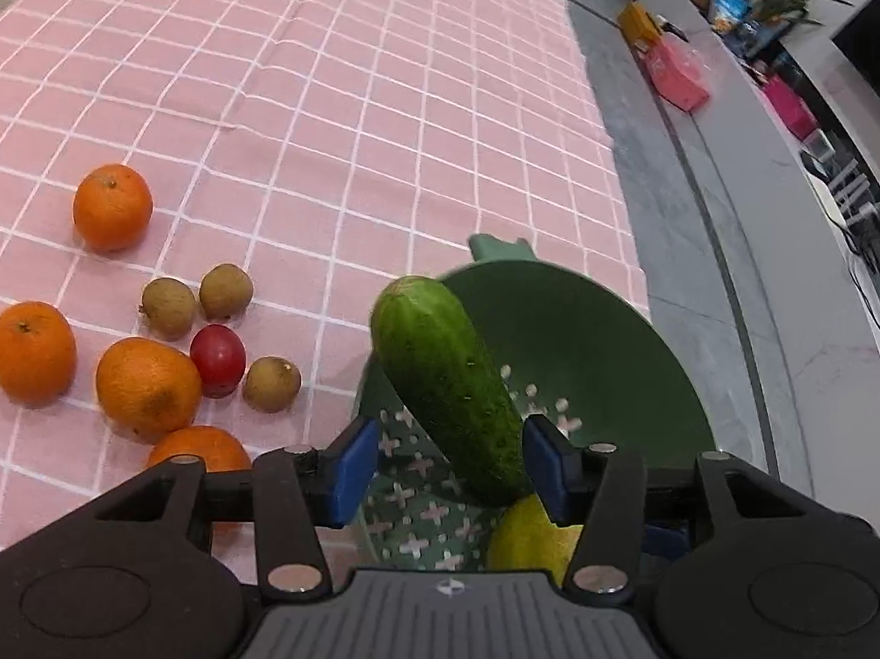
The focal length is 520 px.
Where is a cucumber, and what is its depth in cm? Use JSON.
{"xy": [437, 362], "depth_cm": 16.4}
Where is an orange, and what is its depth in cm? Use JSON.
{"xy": [30, 346], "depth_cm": 15.9}
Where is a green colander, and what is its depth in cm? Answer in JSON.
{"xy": [580, 359], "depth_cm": 28.6}
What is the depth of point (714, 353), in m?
1.12
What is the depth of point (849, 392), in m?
1.05
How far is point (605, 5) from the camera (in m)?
2.12
